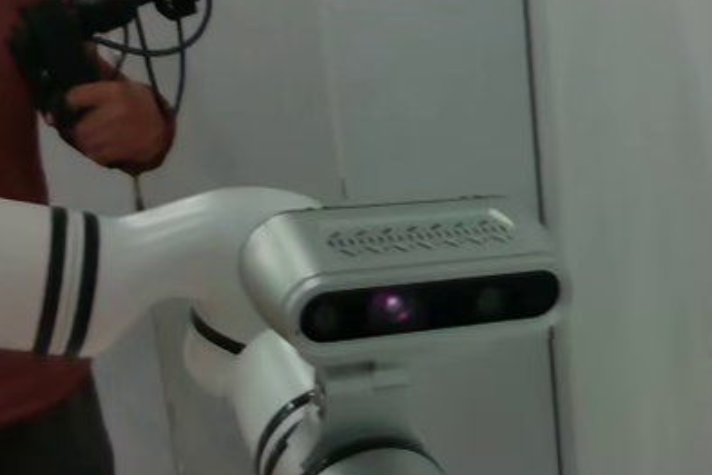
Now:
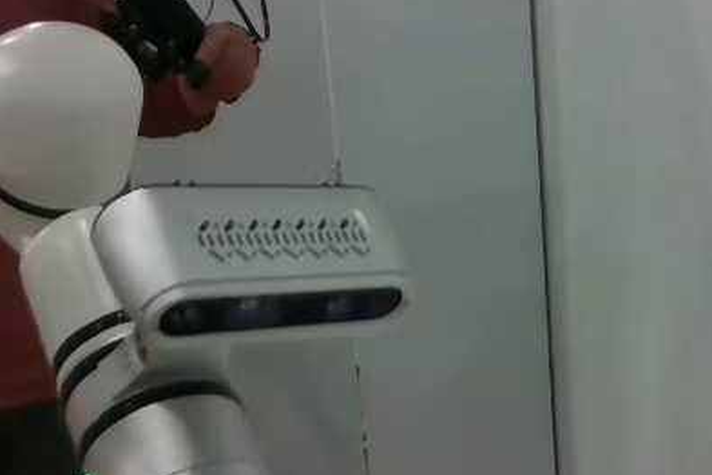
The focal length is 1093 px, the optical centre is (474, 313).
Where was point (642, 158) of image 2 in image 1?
[635, 172]
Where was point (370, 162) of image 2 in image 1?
[374, 179]
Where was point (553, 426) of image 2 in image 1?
[556, 433]
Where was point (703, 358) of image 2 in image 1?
[697, 363]
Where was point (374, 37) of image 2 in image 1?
[375, 59]
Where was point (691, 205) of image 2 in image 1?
[682, 217]
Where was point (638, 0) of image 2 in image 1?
[628, 22]
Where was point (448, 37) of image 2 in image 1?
[447, 57]
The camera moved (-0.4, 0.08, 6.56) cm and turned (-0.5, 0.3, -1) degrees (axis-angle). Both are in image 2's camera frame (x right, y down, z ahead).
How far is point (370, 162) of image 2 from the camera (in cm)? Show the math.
Match in image 1: (374, 179)
Lens distortion: small
With the camera's turn undone = (374, 179) rotated by (0.5, -0.3, 1) degrees = (371, 167)
Parallax in y = 167 - 162 = 5 px, too small to triangulate
Estimated depth: about 215.7 cm
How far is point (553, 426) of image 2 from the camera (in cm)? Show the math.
Match in image 1: (556, 433)
Lens distortion: small
With the camera's turn undone = (556, 433) rotated by (0.5, -0.3, 1) degrees = (548, 425)
Parallax in x = 548 - 553 = -5 px, too small to triangulate
Estimated depth: about 234.2 cm
